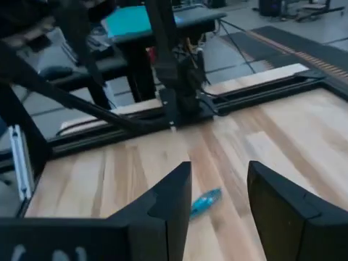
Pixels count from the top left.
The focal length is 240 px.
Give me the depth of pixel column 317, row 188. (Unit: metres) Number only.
0.364
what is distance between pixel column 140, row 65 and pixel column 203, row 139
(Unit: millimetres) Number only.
524
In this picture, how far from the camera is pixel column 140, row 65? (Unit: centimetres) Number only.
93.6
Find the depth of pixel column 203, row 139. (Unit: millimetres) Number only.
535
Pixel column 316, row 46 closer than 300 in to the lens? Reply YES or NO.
YES.
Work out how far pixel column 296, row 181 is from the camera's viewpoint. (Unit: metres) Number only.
0.385
